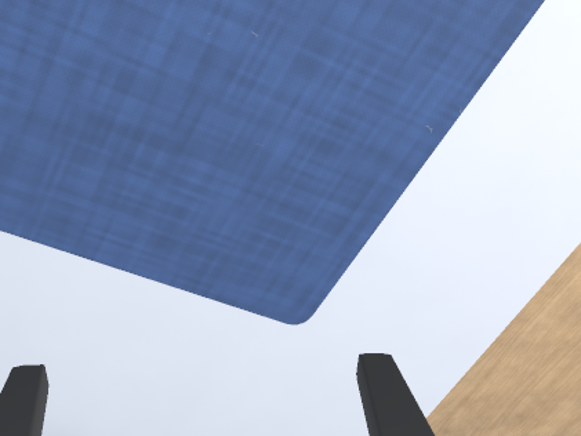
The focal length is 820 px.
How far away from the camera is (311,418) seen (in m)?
0.569

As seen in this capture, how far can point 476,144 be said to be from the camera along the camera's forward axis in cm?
45.5

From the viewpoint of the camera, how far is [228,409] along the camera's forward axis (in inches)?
21.71

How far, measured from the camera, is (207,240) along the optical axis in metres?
0.465

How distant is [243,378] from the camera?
53.6 cm

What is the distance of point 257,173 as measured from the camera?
44.4 cm

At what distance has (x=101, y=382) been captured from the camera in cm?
52.0

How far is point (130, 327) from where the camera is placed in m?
0.496

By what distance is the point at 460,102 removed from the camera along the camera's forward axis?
0.438 meters
